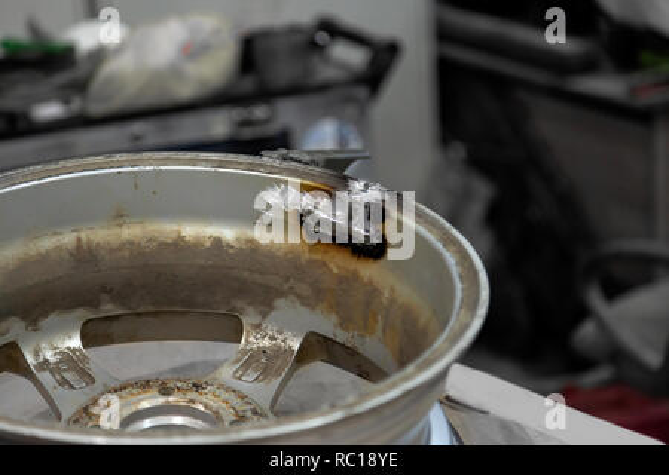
Which is nearer in depth, the wheel spoke near 63,364 or the white plastic bag near 165,66? Tell me briefly.
The wheel spoke is nearer the lens.
How far is pixel 109,112 from me, looking through this camera? Tell me briefly.
It's 8.1 ft away.
distance camera pixel 506,238
Tell me briefly.
About 11.1 ft from the camera.
How far off is pixel 263,89 from whoever took this picture? Tell me briefly.
Looks like 8.5 ft.
Pixel 528,270 is how far from the camera? Tell me briefly.
Approximately 11.1 ft.
Could you tell me how far apart the white plastic bag near 165,66 and the wheel spoke near 63,364 really are? Tell me briefly.
Around 4.1 ft, point to point.
